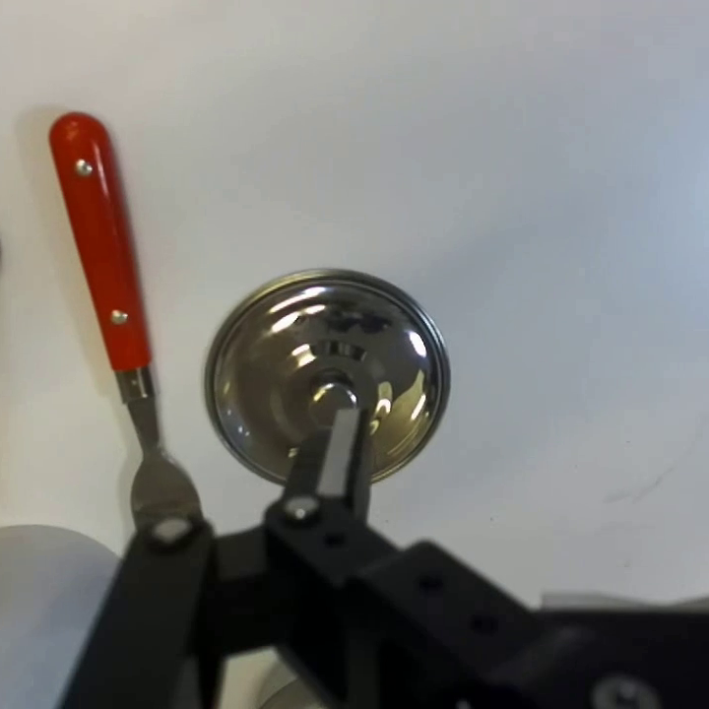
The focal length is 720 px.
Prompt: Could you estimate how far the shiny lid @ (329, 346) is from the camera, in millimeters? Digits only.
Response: 265

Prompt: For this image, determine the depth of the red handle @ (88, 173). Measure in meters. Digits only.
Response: 0.231

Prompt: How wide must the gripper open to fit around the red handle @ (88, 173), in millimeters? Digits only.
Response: 17

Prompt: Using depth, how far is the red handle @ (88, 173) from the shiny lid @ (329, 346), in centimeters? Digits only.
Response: 9.7

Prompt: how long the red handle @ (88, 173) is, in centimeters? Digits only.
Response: 8.6

